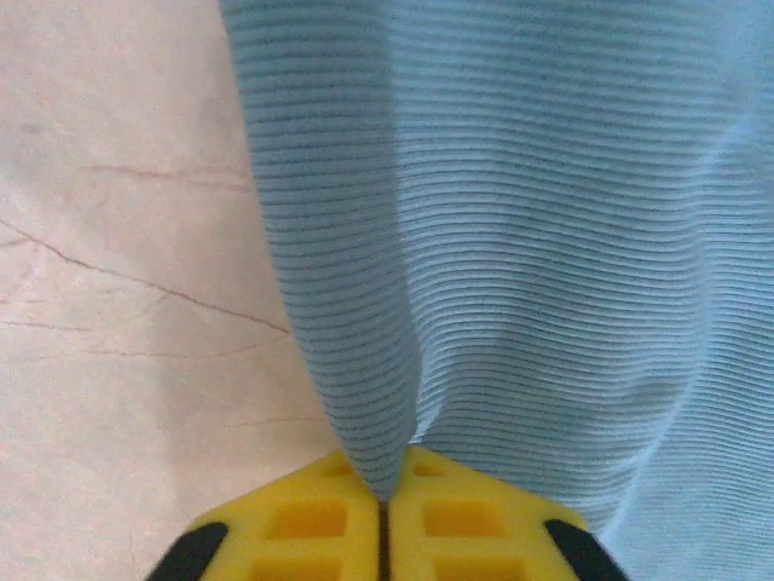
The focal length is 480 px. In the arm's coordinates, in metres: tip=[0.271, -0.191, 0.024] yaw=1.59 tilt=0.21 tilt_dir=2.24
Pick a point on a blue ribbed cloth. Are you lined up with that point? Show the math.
Blue ribbed cloth: at (363, 363)
Spot straight below the gripper: (378, 449)
Gap right in the picture ≈ -0.004 m
Gap up in the picture ≈ 0.026 m
Picture right, in the arm's axes = (cos(yaw), sin(yaw)) = (cos(1.59), sin(1.59)) = (-0.019, 1.000)
Picture up, in the arm's axes = (-sin(yaw), cos(yaw)) = (-1.000, -0.019)
Move = gap right × picture right + gap up × picture up = -0.004 × (-0.019, 1.000) + 0.026 × (-1.000, -0.019) = (-0.026, -0.004) m
Target = tip + move = (0.271, -0.191) + (-0.026, -0.004) = (0.245, -0.195) m
Distance to move = √((-0.026)² + (-0.004)²) = 0.026 m
Lined up (within 0.02 m)? 0.026 ≥ 0.02, so no
